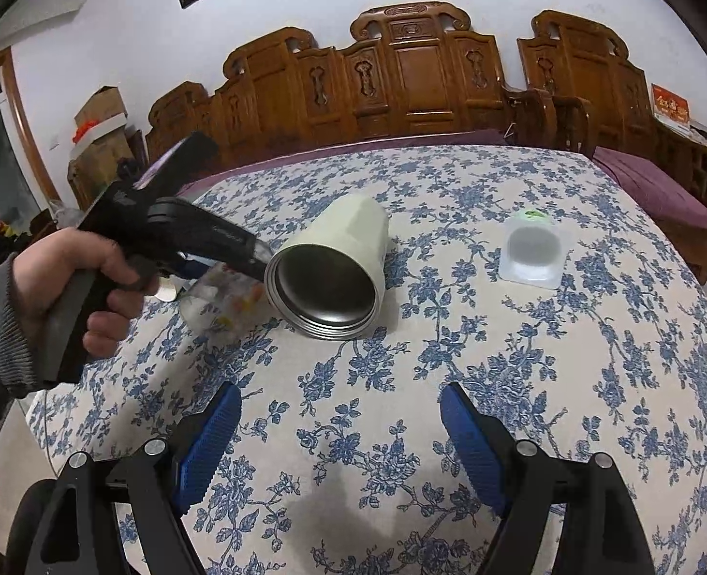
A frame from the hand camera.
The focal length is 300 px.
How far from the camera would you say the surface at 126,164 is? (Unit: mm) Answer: 1365 mm or so.
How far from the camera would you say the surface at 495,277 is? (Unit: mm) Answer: 264 mm or so.
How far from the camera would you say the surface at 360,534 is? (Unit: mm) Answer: 128 mm or so.
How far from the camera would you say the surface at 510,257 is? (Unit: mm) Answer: 244 mm or so.
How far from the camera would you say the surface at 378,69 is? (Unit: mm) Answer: 1044 mm or so.
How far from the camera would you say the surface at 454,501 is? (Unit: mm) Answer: 132 mm or so.
